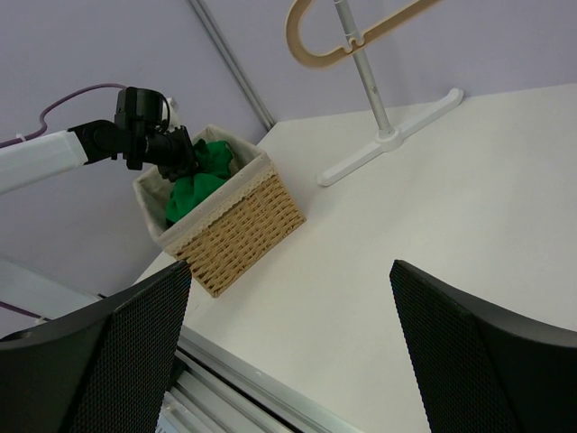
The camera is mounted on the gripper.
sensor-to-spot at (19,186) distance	47.6 cm
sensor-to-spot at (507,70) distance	68.7 cm
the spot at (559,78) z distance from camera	64.9 cm
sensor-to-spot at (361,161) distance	77.2 cm
